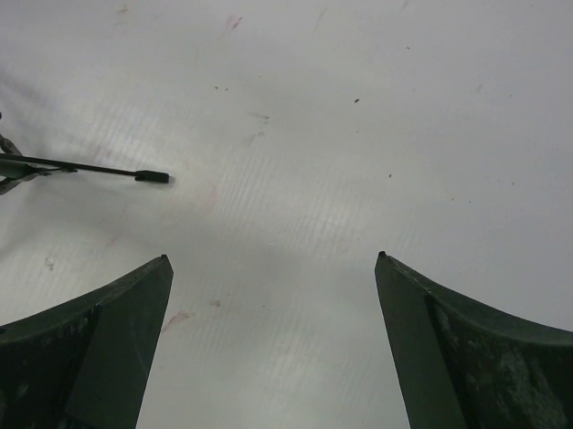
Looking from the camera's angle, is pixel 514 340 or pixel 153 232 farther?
pixel 153 232

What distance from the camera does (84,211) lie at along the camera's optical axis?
0.866 ft

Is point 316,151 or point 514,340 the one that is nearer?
point 514,340

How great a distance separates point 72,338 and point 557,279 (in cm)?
34.9

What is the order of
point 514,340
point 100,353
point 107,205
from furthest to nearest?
point 107,205, point 100,353, point 514,340

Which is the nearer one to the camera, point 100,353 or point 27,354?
point 27,354

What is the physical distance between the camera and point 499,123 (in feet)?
0.964

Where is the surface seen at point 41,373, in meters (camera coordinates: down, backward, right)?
(0.032, -0.071, -0.049)

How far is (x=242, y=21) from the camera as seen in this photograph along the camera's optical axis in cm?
27.8

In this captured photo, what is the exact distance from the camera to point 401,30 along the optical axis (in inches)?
11.37

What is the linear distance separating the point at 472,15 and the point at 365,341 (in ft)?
0.920

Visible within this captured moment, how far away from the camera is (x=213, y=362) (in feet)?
0.881

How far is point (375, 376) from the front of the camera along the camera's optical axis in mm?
279

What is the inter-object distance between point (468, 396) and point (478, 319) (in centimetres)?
1.7

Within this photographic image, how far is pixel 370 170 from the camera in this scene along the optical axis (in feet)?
0.929

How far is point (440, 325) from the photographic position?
0.288 ft

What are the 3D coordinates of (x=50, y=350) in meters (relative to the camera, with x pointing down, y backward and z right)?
(0.028, -0.073, -0.049)

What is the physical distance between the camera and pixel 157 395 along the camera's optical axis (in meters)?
0.265

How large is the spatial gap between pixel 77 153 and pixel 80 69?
63mm

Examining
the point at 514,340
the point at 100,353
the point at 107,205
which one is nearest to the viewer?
the point at 514,340

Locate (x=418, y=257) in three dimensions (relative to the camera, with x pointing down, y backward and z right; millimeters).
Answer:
(35, -284, 105)

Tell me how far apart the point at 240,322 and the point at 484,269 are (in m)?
0.200

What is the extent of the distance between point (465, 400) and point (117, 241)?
0.826ft
